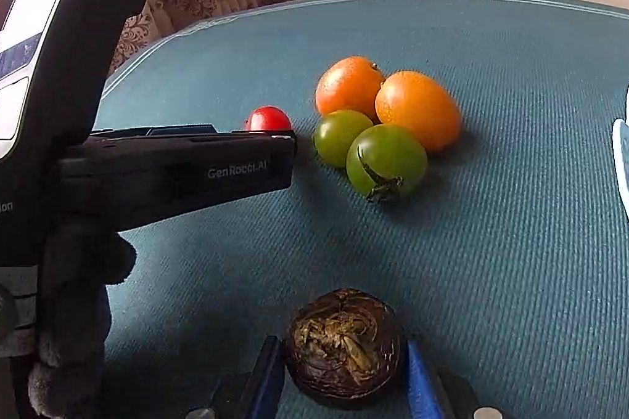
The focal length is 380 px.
If the gripper always grabs whichever remaining object is closest to the camera, would it grab the small red tomato at (266, 119) earlier than the dark brown round fruit at (345, 344)?
No
In a frame centered on the green tomato at (386, 160) with image x pointing right, is the x coordinate of the small red tomato at (266, 119) positive or negative?
Negative
In a mirrored, selfie-style preview of this shot, which way from the green tomato at (386, 160) is the small red tomato at (266, 119): left or right?
Right
